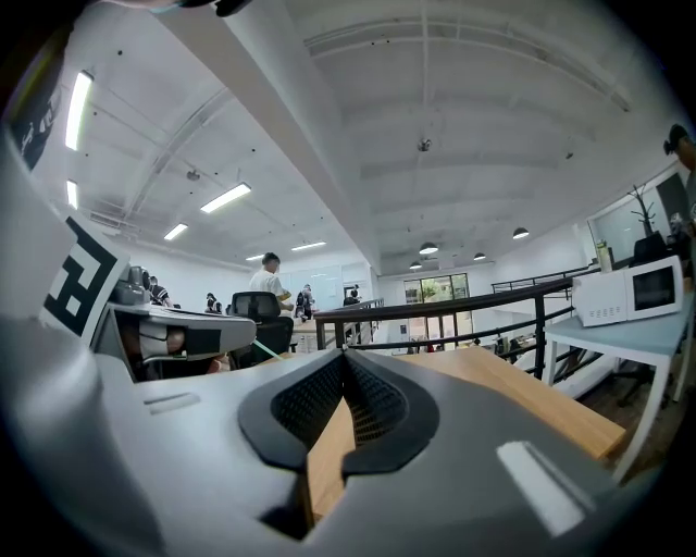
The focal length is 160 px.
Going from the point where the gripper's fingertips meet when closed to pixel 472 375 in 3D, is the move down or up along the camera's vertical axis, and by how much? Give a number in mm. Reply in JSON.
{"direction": "down", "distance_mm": 327}

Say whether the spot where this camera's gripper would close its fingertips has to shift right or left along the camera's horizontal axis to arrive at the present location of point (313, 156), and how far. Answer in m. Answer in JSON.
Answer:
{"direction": "left", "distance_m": 0.255}

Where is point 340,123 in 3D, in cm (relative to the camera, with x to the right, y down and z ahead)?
(-10.5, -237.8, 205.2)

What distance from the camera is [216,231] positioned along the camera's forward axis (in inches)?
189.91

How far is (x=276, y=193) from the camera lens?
12.028 ft

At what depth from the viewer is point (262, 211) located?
429.9 cm

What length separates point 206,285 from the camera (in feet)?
16.673

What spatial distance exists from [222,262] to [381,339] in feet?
21.545

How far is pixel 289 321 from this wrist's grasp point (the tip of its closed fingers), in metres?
1.136

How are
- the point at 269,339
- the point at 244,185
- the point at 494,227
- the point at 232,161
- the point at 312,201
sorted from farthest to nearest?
the point at 494,227 → the point at 312,201 → the point at 232,161 → the point at 244,185 → the point at 269,339

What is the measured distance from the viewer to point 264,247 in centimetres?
674.5

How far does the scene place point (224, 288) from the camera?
5.751 metres

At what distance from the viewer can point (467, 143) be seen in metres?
2.288

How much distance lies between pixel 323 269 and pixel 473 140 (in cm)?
577.7

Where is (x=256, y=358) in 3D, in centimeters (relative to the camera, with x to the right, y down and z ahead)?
(-65.2, 60.3, 100.5)

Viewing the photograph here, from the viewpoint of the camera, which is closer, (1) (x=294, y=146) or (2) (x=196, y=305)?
(1) (x=294, y=146)

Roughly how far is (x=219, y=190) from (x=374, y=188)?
12.494 feet

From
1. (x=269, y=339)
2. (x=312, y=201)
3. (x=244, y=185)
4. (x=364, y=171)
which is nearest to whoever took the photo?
(x=269, y=339)

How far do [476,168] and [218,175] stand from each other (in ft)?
19.173

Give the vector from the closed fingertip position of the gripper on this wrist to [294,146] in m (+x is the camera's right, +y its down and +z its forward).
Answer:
(-0.377, -0.971, 0.868)

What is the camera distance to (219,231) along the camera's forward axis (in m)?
4.846

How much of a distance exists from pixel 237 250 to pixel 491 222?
1071.9 centimetres

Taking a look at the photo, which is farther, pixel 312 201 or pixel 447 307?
pixel 312 201

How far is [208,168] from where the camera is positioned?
2335 millimetres

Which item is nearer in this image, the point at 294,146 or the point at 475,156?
the point at 294,146

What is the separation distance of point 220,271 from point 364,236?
600.8cm

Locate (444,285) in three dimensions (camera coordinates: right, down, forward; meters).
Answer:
(4.069, 0.492, 6.318)
